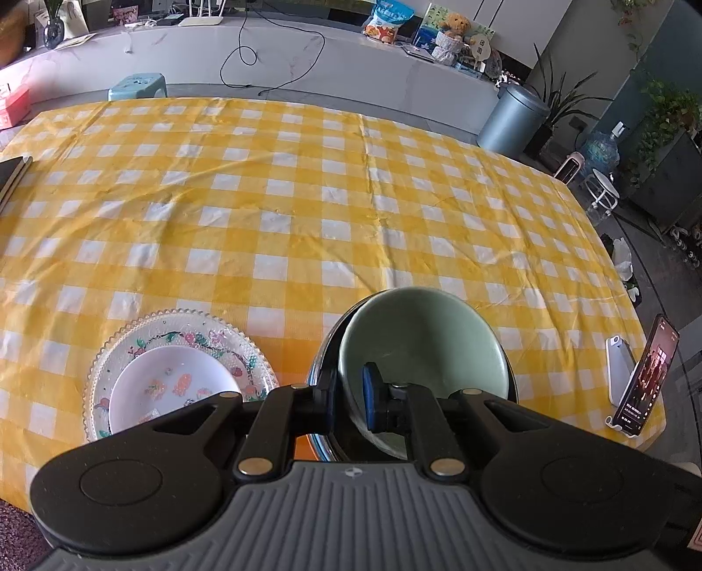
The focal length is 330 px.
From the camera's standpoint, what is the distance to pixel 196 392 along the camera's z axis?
0.632ft

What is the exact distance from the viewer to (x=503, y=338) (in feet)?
1.011

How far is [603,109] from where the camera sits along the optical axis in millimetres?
1476

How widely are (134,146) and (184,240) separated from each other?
0.190 m

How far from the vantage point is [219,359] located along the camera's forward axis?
8.43 inches

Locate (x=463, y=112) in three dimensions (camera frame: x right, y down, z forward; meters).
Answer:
(0.555, -0.903, 1.388)

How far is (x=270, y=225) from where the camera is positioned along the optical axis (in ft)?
0.997

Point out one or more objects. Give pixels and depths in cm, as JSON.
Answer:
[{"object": "green bowl", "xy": [421, 347], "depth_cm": 18.7}]

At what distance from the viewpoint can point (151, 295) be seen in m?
0.233

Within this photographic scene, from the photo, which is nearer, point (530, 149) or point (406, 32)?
point (406, 32)

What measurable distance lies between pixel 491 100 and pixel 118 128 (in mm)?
1610

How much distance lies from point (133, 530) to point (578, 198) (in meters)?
2.189

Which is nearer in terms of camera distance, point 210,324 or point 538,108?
point 210,324

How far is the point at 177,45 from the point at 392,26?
0.966 metres

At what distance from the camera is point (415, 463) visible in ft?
0.202

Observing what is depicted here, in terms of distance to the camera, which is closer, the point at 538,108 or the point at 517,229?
the point at 517,229

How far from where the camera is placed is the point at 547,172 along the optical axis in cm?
157.5

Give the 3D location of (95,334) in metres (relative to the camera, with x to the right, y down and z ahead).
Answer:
(-0.203, 0.032, 0.200)
